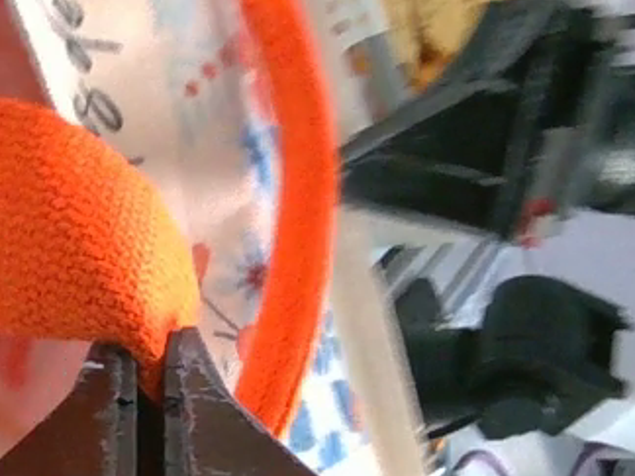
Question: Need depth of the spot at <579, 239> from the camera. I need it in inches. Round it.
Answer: 33 in.

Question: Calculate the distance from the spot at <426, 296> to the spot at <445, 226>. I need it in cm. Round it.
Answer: 31 cm.

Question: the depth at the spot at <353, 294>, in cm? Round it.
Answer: 34 cm.

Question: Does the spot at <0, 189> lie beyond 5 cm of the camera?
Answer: Yes.

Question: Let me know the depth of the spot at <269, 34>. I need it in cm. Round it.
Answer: 25 cm.

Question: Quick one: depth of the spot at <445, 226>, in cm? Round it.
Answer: 37 cm.

